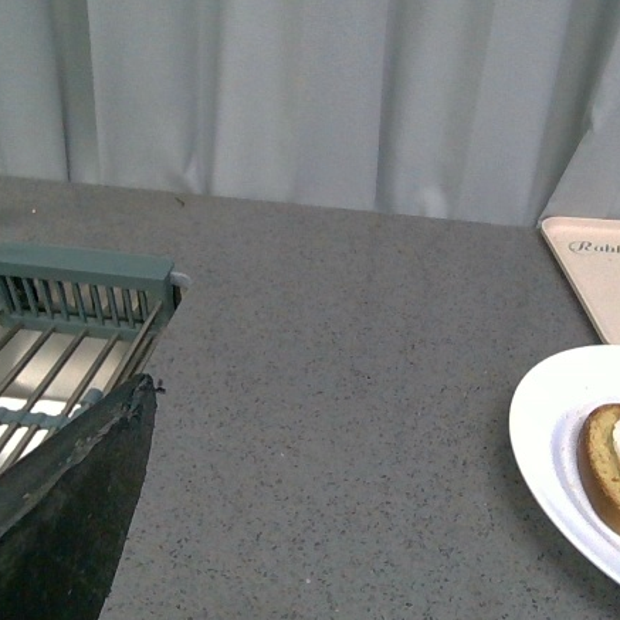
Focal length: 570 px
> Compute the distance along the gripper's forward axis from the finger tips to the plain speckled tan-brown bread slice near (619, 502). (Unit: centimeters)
~15.6 cm
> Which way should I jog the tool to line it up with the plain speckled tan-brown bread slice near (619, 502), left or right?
Right
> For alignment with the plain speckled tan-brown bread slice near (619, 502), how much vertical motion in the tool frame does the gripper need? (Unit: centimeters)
22.1 cm down
